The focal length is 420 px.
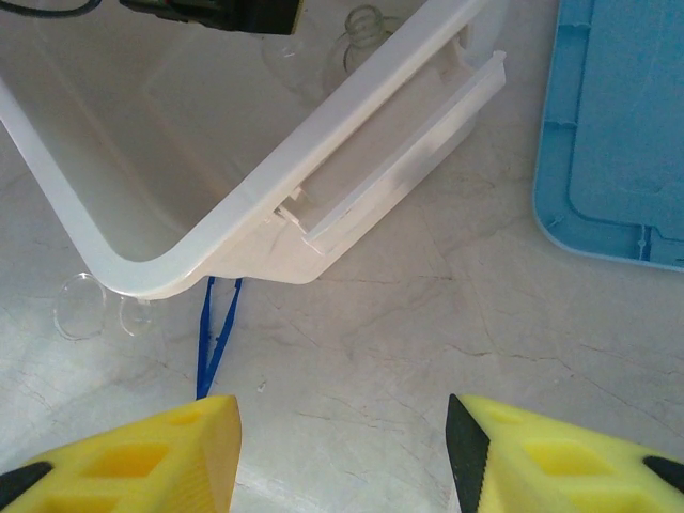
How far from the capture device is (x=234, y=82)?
37.7 cm

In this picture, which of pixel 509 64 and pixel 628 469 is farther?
pixel 509 64

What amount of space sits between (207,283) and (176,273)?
0.656ft

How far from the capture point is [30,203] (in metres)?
0.426

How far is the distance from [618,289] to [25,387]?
19.08 inches

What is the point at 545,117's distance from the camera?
0.290 metres

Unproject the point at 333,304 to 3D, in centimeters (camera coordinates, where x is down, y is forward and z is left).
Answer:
(3.4, 31.2, 0.2)

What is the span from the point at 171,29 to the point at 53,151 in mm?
267

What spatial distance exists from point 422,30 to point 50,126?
18.2 cm

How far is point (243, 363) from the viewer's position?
1.058ft

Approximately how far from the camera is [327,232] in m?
0.156

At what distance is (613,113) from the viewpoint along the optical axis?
0.278 meters

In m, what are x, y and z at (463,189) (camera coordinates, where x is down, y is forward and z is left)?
(-0.049, 0.301, -0.091)

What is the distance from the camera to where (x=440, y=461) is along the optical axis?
0.269 metres

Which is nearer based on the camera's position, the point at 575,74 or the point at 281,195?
the point at 281,195

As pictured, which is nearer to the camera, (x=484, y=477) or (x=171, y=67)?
(x=484, y=477)

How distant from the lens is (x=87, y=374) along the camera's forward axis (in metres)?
0.362
